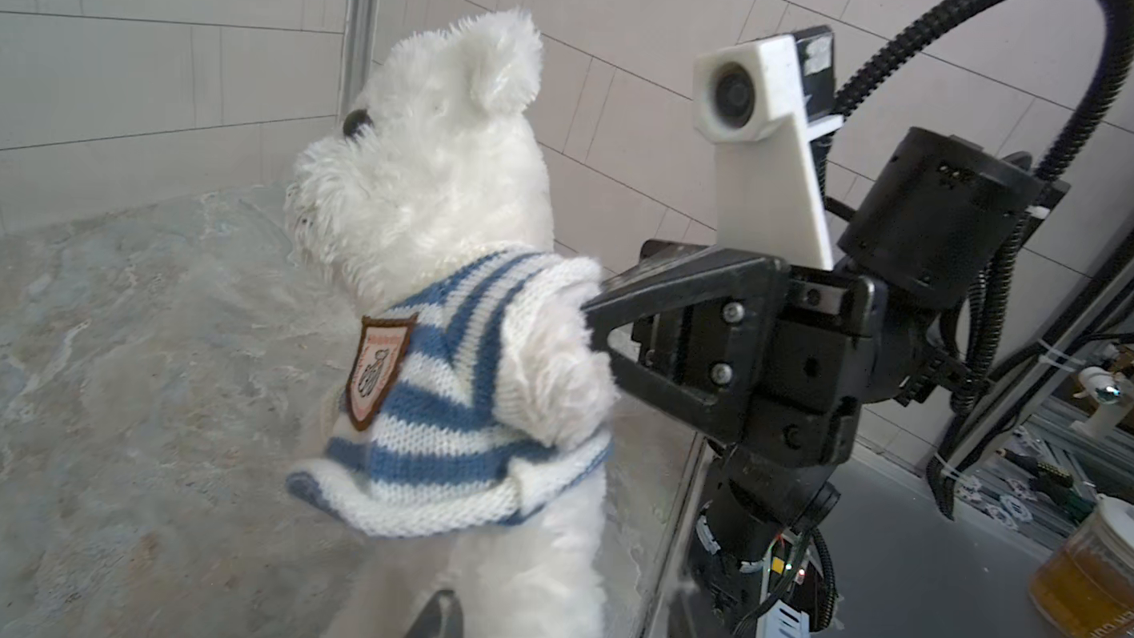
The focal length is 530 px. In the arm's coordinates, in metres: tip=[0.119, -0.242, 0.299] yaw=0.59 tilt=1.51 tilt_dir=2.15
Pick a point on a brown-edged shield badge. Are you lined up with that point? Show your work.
Brown-edged shield badge: at (375, 369)
Going straight down, the gripper lands: below the image
Error right in the image ≈ -0.050 m
Error up in the image ≈ 0.069 m
Image right, in the arm's axes = (cos(yaw), sin(yaw)) = (cos(0.59), sin(0.59)) = (0.831, 0.556)
Image up, in the arm's axes = (-sin(yaw), cos(yaw)) = (-0.556, 0.831)
Move = error right × image right + error up × image up = -0.050 × (0.831, 0.556) + 0.069 × (-0.556, 0.831) = (-0.080, 0.030) m
Target = tip + move = (0.119, -0.242) + (-0.080, 0.030) = (0.039, -0.212) m
Length of the move = √((-0.080)² + 0.030²) = 0.085 m
Lined up (within 0.02 m)? 0.085 ≥ 0.02, so no
